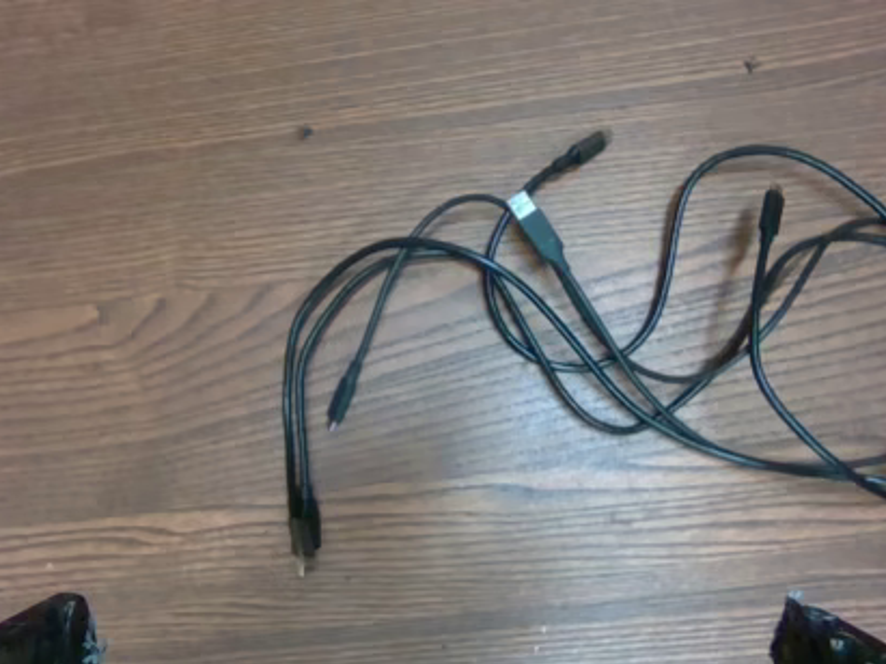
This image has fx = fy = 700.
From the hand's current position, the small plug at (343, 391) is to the left.
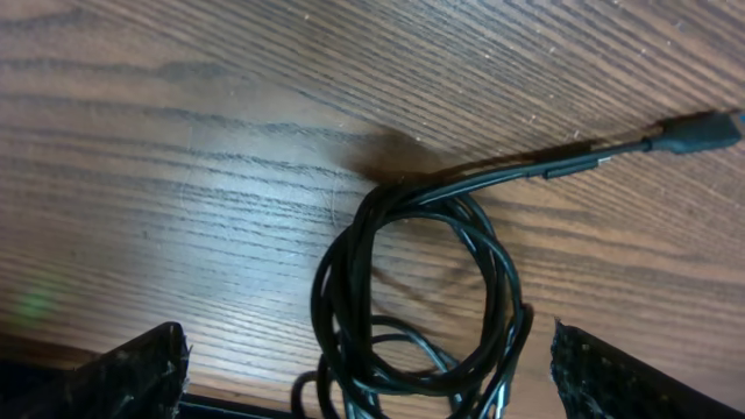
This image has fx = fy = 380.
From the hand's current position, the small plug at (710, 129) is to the right.
